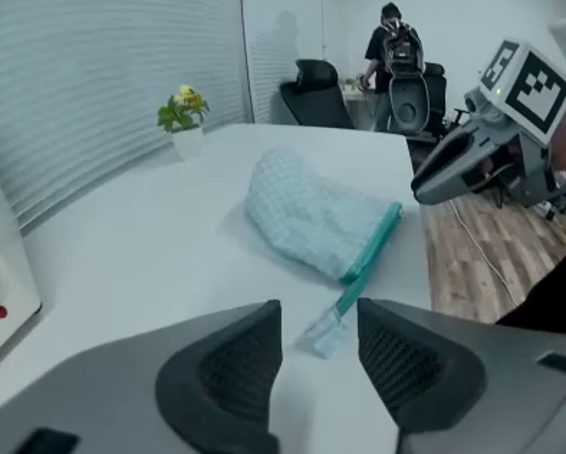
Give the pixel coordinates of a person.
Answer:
(395, 48)

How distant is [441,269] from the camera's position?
1064 millimetres

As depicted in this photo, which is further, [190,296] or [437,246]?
[437,246]

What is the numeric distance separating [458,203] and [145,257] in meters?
2.11

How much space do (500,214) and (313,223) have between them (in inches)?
82.41

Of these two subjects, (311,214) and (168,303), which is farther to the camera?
(311,214)

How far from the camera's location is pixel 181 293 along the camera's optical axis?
0.20m

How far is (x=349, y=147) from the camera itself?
461 millimetres

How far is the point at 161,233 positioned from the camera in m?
0.27

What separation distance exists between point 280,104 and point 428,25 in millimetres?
2517

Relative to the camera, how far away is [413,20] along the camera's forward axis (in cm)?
160.8

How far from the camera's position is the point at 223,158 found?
0.46 meters

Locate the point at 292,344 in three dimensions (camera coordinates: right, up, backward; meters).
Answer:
(0.005, -0.089, -0.157)

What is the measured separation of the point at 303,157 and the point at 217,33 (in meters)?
0.57

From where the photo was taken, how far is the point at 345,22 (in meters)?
1.75

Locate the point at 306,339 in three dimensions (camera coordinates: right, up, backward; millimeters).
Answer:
(16, -86, -158)

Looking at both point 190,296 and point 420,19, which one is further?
point 420,19

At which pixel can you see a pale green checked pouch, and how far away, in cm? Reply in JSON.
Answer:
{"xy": [311, 211], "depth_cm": 25.0}

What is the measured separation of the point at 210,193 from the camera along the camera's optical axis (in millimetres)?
346
